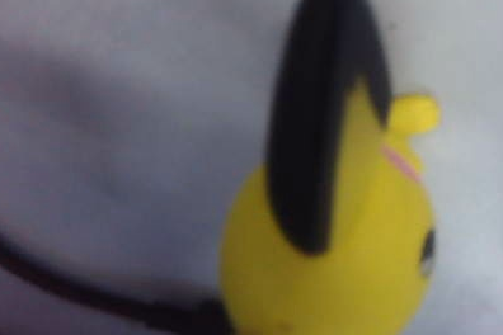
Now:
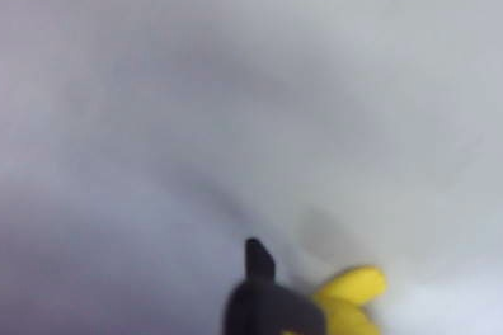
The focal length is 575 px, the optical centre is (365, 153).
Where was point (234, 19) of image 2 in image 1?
out of view
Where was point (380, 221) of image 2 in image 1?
out of view
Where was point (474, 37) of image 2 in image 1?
out of view
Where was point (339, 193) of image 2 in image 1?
out of view
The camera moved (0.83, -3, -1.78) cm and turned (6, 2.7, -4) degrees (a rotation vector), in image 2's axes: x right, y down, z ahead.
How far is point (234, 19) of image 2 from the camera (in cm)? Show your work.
Match in image 1: out of view, so can't triangulate
Estimated depth ~ 10.8 cm
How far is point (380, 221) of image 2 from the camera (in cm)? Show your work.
Match in image 1: out of view, so can't triangulate
Estimated depth ~ 11.7 cm
